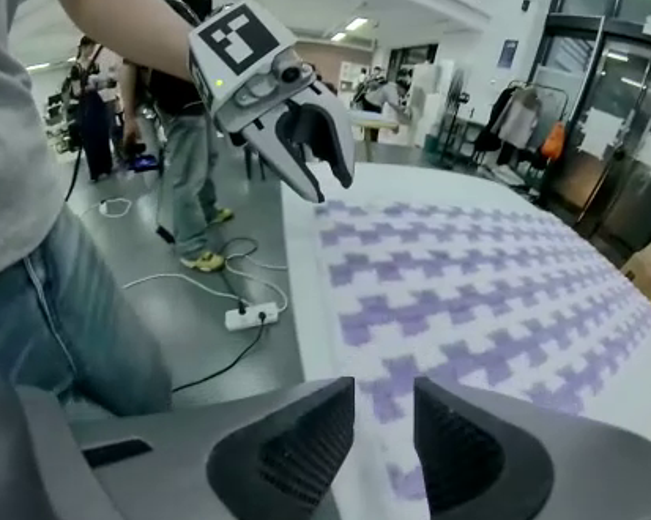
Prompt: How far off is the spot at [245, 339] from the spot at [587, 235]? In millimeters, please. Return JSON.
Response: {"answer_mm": 5414}

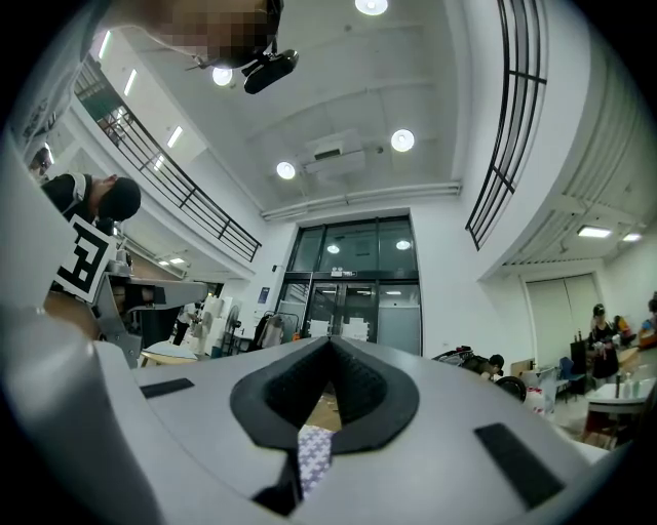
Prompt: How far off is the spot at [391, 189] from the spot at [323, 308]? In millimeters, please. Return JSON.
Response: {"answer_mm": 5466}

